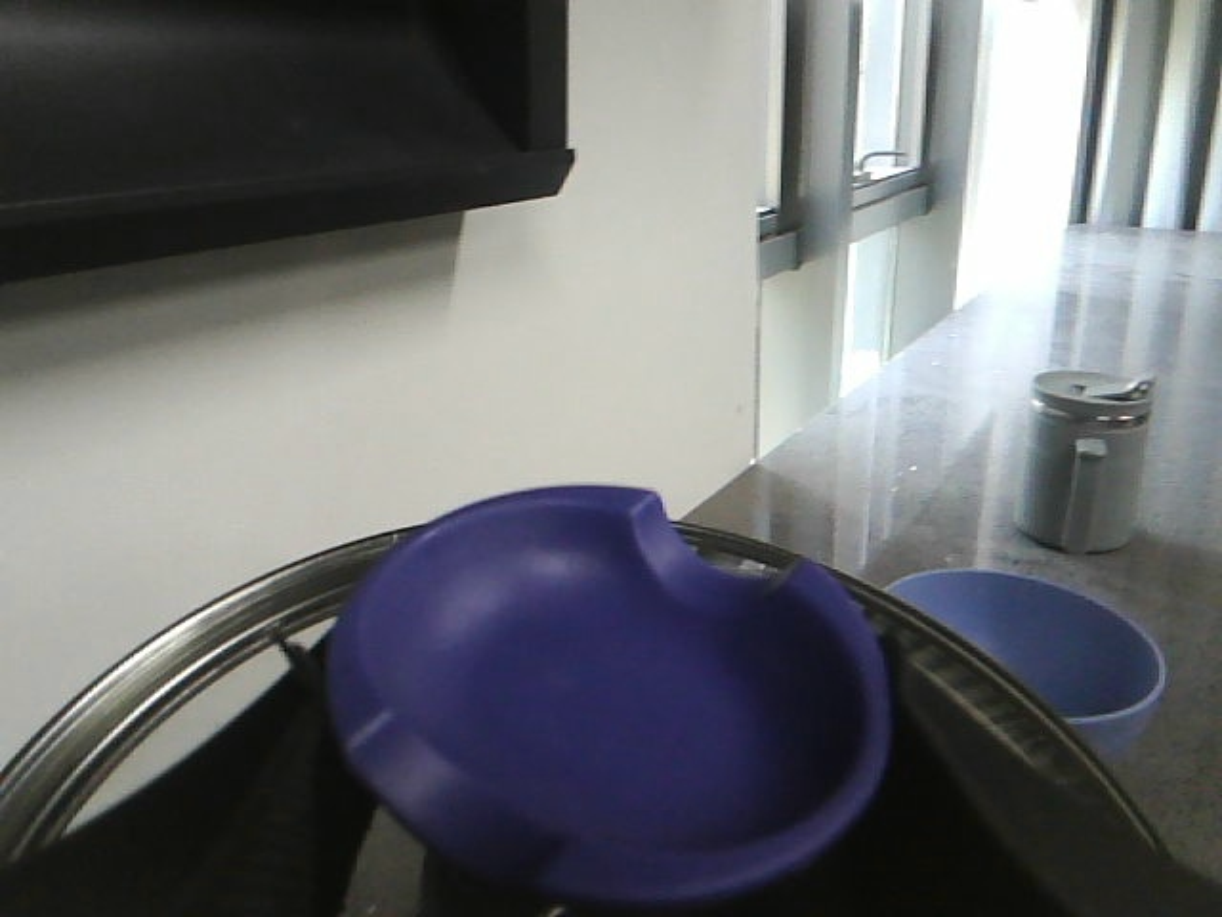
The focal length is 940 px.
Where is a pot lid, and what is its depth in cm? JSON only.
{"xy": [608, 698], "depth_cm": 11.1}
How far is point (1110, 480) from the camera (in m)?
0.696
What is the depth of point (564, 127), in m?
0.446
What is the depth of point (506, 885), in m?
0.080
